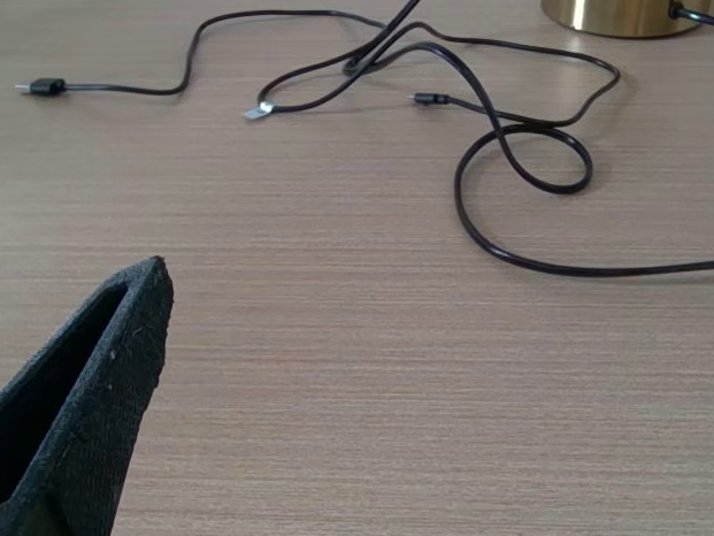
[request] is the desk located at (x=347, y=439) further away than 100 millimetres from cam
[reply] yep
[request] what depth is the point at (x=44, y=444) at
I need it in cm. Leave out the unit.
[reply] 8.1
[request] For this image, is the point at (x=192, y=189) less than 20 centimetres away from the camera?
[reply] nope
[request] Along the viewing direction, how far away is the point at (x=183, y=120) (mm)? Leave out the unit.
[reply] 452
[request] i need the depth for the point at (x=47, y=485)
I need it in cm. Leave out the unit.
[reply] 7.7
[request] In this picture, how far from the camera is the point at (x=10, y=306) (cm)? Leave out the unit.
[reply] 32.8
